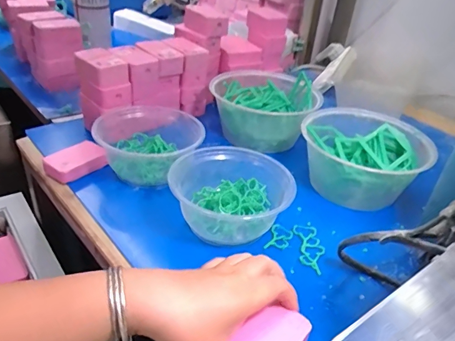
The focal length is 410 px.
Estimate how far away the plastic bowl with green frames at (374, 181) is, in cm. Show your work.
Endpoints: (307, 158), (437, 158)
Physical size ≈ 17.5 cm
Size in pixels = 437 - 307 = 130 px
Depth = focal length × physical size / size in pixels = 410 × 17.5 / 130 = 55.2 cm
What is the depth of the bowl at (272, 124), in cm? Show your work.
Endpoints: (212, 94), (322, 95)
Physical size ≈ 17.4 cm
Size in pixels = √((322 - 212)² + (95 - 94)²) = 110 px
Depth = focal length × physical size / size in pixels = 410 × 17.4 / 110 = 64.9 cm
